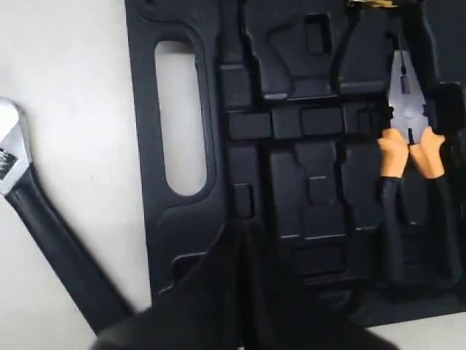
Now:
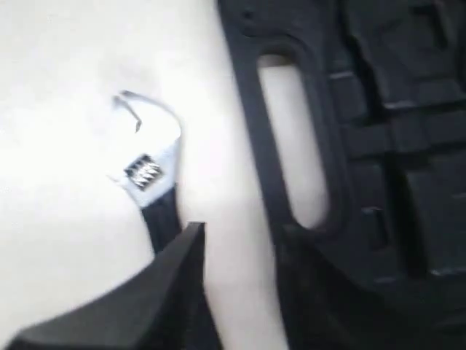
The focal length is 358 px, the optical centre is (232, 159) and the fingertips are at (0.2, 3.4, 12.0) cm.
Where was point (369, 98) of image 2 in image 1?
[254, 90]
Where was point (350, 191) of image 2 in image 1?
[224, 167]
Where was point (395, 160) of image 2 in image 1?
[265, 144]
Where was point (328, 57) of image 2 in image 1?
[221, 50]
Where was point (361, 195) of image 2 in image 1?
[235, 173]
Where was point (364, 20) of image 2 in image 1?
[256, 19]
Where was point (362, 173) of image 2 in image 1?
[238, 154]
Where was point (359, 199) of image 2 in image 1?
[232, 176]
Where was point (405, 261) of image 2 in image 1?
[262, 228]
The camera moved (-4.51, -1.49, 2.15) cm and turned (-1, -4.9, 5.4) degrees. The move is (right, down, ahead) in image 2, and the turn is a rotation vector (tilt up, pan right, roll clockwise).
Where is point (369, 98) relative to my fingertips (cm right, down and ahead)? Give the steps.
In image 1: (254, 90)
Lens distortion: small
With the camera's turn undone = (254, 90) rotated by (1, 4.9, -5.4) degrees = (278, 80)
Disparity in x = 278 - 369 = -91 px
Pixels from centre = 278 - 232 = 46 px
Depth = (focal length × move right - pixels from centre × move ahead) / disparity = (358 × (-4.51) - 46 × 2.15) / (-91) = (-1614.58 - 98.9) / (-91) = -1713.48 / (-91) = 18.8 cm
Right of the camera = (x - centre x) × depth / focal length = (369 - 232) × 18.8 / 358 = 7.2 cm
Down from the camera = (y - centre y) × depth / focal length = (98 - 159) × 18.8 / 358 = -3.2 cm
Offset = (right, down, depth) - fingertips = (7.2, -3.2, 18.8) - (0.2, 3.4, 12.0) = (7.0, -6.6, 6.8) cm
Between the fingers? no
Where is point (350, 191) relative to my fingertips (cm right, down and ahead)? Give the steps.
In image 1: (224, 167)
Lens distortion: small
With the camera's turn undone = (224, 167) rotated by (1, 4.9, -5.4) degrees = (255, 160)
Disparity in x = 255 - 350 = -95 px
Pixels from centre = 255 - 232 = 23 px
Depth = (focal length × move right - pixels from centre × move ahead) / disparity = (358 × (-4.51) - 23 × 2.15) / (-95) = (-1614.58 - 49.45) / (-95) = -1664.03 / (-95) = 17.5 cm
Right of the camera = (x - centre x) × depth / focal length = (350 - 232) × 17.5 / 358 = 5.8 cm
Down from the camera = (y - centre y) × depth / focal length = (191 - 159) × 17.5 / 358 = 1.6 cm
Offset = (right, down, depth) - fingertips = (5.8, 1.6, 17.5) - (0.2, 3.4, 12.0) = (5.6, -1.8, 5.5) cm
Between the fingers? no
